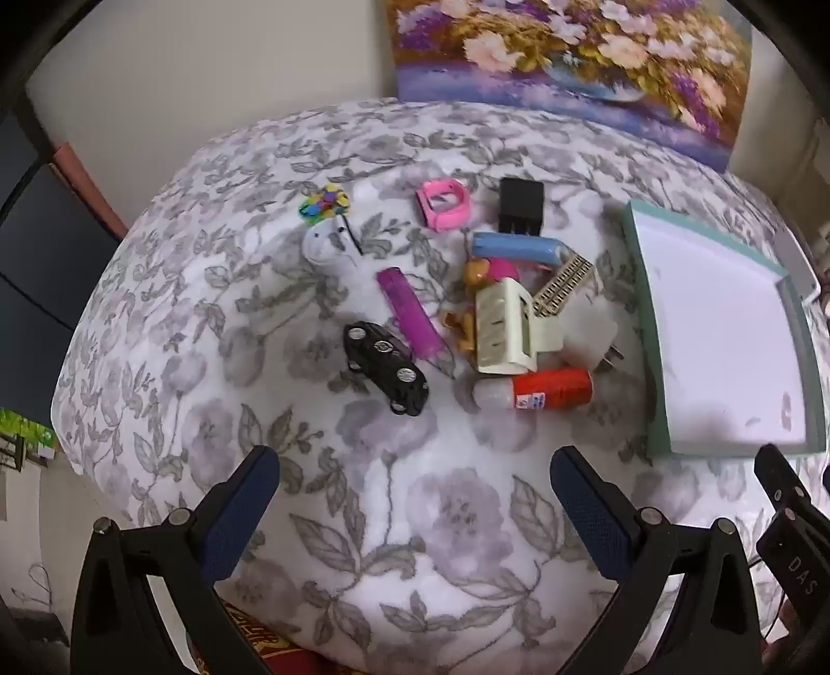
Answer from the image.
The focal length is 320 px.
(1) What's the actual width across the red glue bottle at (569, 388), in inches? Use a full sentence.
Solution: To fit around the red glue bottle at (569, 388), the fingers should spread 0.9 in.
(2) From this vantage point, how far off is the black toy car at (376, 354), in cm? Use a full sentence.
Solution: The distance between the lens and the black toy car at (376, 354) is 19.5 cm.
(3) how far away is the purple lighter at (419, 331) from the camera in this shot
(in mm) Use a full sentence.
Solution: Looking through the camera, the purple lighter at (419, 331) is about 222 mm away.
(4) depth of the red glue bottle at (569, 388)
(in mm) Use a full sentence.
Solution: From where the picture was taken, the red glue bottle at (569, 388) is about 178 mm away.
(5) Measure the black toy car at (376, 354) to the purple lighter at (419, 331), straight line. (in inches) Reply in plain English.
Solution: Straight-line distance, the black toy car at (376, 354) to the purple lighter at (419, 331): 1.6 in.
